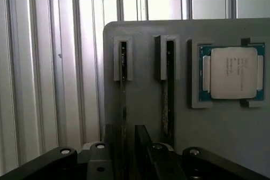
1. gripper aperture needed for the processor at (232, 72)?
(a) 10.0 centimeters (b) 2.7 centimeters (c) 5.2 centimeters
c
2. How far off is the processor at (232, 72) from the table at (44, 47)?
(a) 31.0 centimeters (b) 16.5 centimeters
b
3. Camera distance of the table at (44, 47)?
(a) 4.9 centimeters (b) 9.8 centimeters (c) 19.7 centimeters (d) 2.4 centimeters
c
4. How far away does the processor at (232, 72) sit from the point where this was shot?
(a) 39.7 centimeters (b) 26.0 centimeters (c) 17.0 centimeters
c
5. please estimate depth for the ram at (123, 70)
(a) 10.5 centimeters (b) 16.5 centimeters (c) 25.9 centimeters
b
